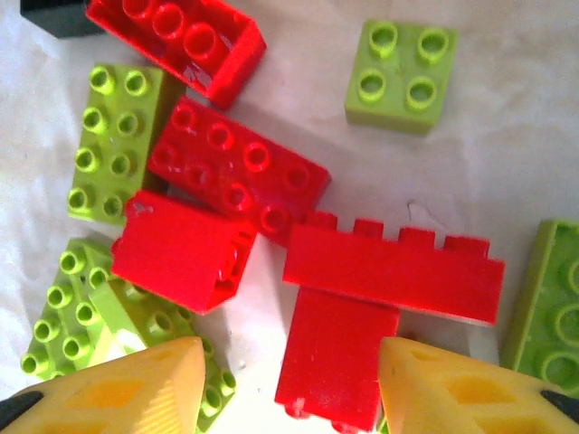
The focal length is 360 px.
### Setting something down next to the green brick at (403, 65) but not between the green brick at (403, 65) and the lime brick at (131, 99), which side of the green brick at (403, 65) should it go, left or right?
right

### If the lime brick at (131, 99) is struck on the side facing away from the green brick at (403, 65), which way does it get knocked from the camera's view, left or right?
right

